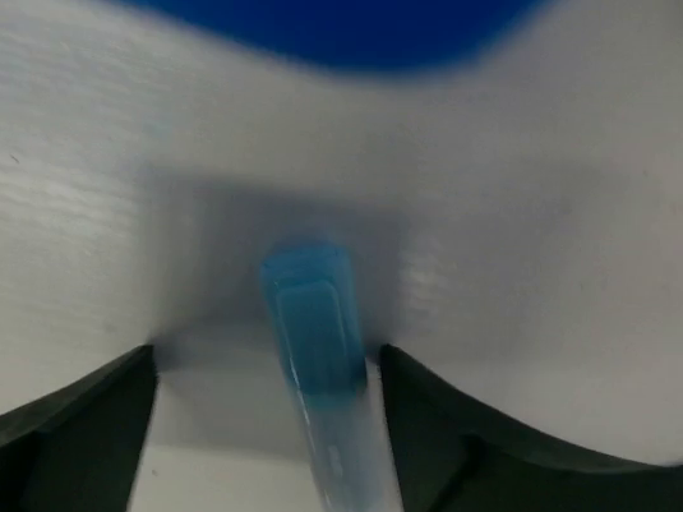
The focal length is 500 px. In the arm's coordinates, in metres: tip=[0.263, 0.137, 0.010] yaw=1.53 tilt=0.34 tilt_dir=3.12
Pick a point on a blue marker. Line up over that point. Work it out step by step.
Blue marker: pixel (319, 374)
Where the gripper would land: (266, 356)
Error right in the image ≈ 0.015 m
Error up in the image ≈ 0.008 m (as if seen from straight overhead; perspective puts the point's pixel below the landing spot)
Image right, in the arm's axes = (cos(yaw), sin(yaw)) = (cos(1.53), sin(1.53)) = (0.041, 0.999)
Image up, in the arm's axes = (-sin(yaw), cos(yaw)) = (-0.999, 0.041)
Move = error right × image right + error up × image up = 0.015 × (0.041, 0.999) + 0.008 × (-0.999, 0.041) = (-0.007, 0.015) m
Target = tip + move = (0.263, 0.137) + (-0.007, 0.015) = (0.256, 0.152) m
Length of the move = √((-0.007)² + 0.015²) = 0.017 m
Lined up before moving (within 0.02 m)? 0.017 < 0.02, so yes
